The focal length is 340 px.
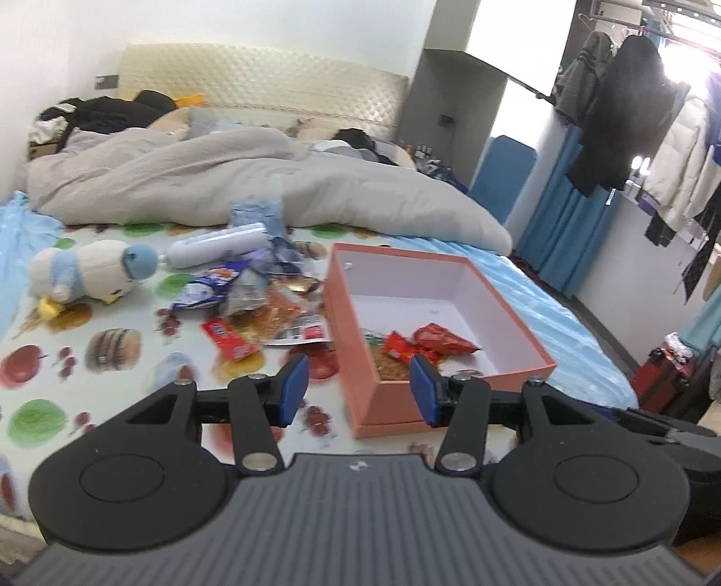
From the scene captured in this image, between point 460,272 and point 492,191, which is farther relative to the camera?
point 492,191

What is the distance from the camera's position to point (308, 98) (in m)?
1.808

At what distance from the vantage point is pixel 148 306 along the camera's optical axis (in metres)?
0.524

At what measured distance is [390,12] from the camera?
166.1 cm

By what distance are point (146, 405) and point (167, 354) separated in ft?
1.509

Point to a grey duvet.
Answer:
(225, 185)

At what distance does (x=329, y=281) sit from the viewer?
0.631 m

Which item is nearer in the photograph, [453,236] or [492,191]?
[453,236]

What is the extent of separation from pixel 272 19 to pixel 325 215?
157.3 centimetres

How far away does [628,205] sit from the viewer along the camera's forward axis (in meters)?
1.716

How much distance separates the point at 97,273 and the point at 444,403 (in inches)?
22.81

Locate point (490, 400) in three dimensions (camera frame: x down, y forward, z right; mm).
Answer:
(33, 86, 37)

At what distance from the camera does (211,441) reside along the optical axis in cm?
36.0

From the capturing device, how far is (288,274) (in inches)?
26.45

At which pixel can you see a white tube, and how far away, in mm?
[216,245], 646 mm

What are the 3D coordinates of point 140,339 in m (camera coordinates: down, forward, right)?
(0.092, 0.460, -0.357)

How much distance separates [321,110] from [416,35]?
857 mm

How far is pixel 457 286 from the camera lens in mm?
752
